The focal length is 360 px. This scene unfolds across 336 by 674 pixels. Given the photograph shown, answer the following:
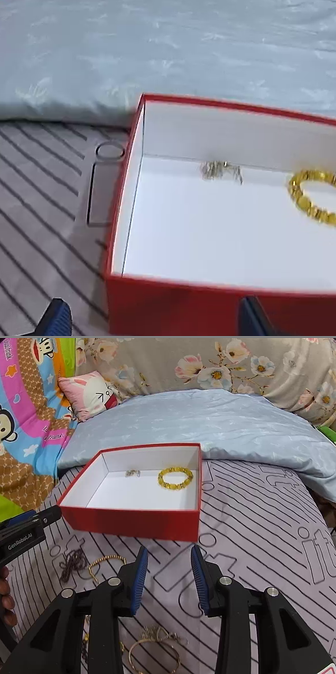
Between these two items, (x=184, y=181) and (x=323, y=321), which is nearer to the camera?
(x=323, y=321)

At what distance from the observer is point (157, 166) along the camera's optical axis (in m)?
0.322

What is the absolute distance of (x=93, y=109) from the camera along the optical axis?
13.29 inches

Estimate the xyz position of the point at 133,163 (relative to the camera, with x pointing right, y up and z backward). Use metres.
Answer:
(-0.025, 0.003, -0.267)

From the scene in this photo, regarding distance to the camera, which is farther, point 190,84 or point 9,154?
point 190,84

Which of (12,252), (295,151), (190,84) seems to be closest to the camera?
(12,252)

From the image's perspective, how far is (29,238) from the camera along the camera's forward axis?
0.242 meters

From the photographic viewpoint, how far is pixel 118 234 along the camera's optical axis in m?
0.188

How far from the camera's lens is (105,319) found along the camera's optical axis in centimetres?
20.2

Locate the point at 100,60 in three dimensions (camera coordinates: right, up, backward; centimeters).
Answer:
(-7.8, 12.8, -40.3)

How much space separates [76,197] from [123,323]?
0.414 ft

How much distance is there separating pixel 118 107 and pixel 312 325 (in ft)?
0.833

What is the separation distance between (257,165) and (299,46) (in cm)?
33.6

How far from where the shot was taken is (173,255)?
245mm

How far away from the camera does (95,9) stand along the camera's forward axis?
0.581 metres

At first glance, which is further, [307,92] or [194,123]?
[307,92]

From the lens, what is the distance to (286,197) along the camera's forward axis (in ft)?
1.007

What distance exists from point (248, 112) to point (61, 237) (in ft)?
0.609

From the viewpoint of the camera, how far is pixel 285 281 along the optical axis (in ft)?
0.775

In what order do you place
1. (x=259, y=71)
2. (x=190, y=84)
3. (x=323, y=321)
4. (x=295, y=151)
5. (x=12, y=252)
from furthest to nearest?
(x=259, y=71) → (x=190, y=84) → (x=295, y=151) → (x=12, y=252) → (x=323, y=321)

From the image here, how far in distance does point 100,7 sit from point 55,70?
0.933 feet

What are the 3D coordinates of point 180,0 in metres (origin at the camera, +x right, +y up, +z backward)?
(0.028, 0.356, -0.697)

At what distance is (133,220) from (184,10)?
0.498 meters
